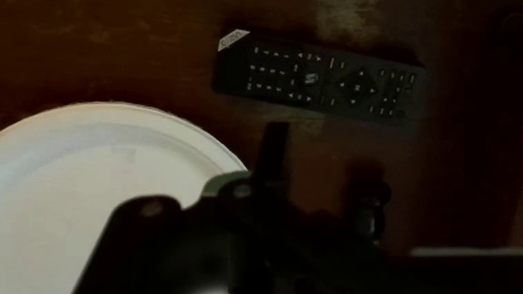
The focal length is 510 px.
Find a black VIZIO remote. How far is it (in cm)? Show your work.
Location: (271, 70)
Edge pixels: (217, 58), (419, 98)
Apparent size = √((419 − 217)² + (98 − 58)²) = 206 px
True size ≈ 16.1 cm
Depth = focal length × true size / apparent size = 510 × 16.1 / 206 = 39.9 cm
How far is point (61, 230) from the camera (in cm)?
42.5
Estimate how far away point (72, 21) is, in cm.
39.0
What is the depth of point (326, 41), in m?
0.41
